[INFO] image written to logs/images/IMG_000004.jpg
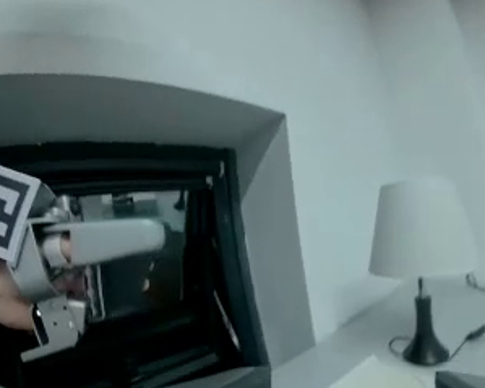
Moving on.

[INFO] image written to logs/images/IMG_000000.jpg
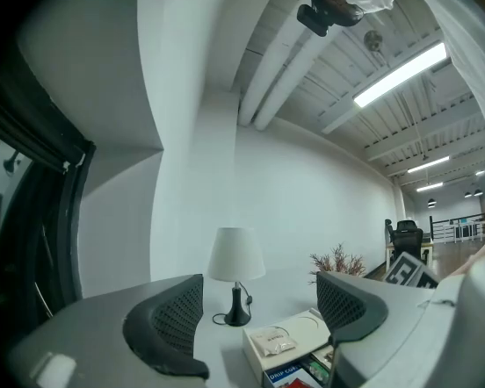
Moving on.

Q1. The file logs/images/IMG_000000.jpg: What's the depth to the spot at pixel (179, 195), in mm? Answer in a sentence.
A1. It's roughly 824mm from the lens.

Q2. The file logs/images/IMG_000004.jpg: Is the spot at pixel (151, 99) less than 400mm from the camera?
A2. No.

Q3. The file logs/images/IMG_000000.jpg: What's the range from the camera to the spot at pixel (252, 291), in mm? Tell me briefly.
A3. 623mm or so.

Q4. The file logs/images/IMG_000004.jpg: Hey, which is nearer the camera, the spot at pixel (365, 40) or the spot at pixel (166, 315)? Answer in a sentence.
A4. The spot at pixel (365, 40) is in front.

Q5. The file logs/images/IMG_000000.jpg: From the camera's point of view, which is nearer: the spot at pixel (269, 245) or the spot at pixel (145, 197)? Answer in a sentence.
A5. The spot at pixel (145, 197) is closest.

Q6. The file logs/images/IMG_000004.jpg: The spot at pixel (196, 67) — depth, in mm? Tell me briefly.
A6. About 542mm from the camera.

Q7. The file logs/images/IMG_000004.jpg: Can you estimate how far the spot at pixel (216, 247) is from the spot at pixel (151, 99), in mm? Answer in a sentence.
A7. They're about 485mm apart.

